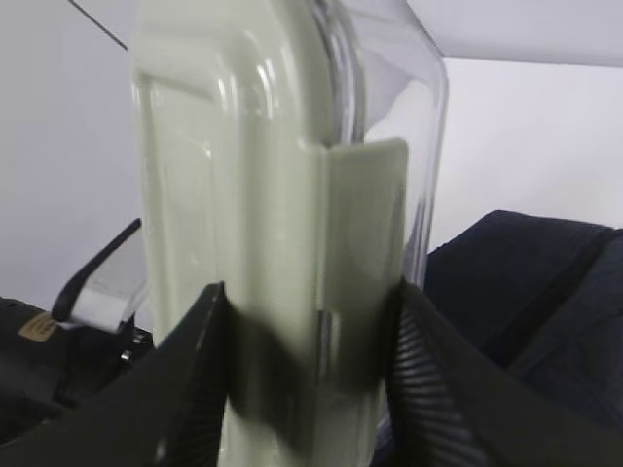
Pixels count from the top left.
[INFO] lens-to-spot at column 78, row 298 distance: 28.3 centimetres.
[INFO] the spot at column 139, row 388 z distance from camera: 7.4 centimetres.
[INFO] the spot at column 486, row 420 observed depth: 6.5 centimetres.
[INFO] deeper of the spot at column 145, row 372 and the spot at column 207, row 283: The spot at column 207, row 283.
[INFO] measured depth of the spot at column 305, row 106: 7.7 centimetres.
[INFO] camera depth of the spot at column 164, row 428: 6.3 centimetres.
